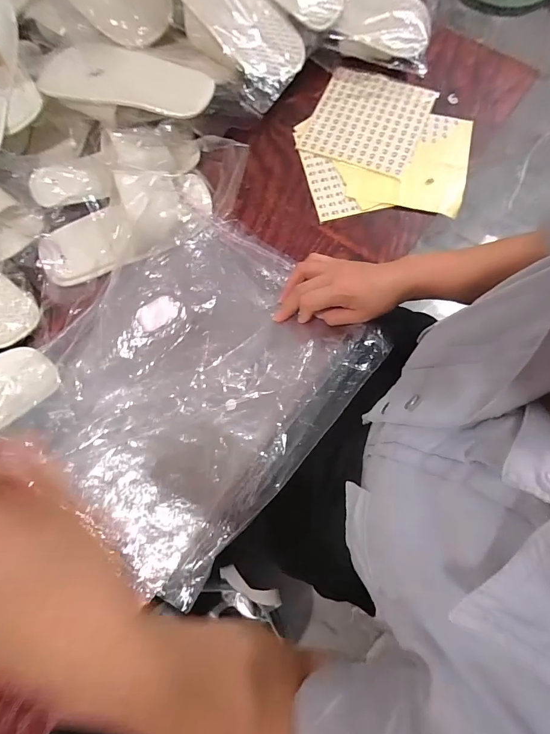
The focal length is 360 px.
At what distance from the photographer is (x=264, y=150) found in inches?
20.62

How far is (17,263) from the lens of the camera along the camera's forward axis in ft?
1.52

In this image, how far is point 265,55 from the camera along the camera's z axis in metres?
0.48

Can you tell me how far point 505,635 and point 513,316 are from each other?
0.589 feet

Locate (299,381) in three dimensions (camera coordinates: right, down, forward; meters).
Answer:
(0.029, 0.019, 0.419)

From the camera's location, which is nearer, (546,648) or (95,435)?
(546,648)

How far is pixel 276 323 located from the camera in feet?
1.47

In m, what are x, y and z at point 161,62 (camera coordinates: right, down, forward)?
(-0.151, -0.403, 0.480)

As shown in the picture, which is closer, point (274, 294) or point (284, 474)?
point (284, 474)

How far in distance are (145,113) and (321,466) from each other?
536mm

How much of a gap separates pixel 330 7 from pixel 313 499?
2.307 feet

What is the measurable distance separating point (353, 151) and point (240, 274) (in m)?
0.25

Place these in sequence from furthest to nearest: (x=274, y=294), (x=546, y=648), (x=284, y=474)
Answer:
(x=274, y=294)
(x=284, y=474)
(x=546, y=648)

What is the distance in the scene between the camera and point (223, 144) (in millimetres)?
432

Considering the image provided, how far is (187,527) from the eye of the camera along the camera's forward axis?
1.249 ft

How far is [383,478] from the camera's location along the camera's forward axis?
27.5cm

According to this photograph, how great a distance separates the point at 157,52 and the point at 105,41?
0.264 feet

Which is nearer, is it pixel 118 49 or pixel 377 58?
pixel 118 49

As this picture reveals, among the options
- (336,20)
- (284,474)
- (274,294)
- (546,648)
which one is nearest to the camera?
(546,648)

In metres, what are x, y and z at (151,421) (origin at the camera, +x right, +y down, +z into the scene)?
(-0.145, 0.065, 0.413)

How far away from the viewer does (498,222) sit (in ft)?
4.18

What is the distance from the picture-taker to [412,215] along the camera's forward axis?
49.3 cm

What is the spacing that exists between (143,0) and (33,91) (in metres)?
0.19
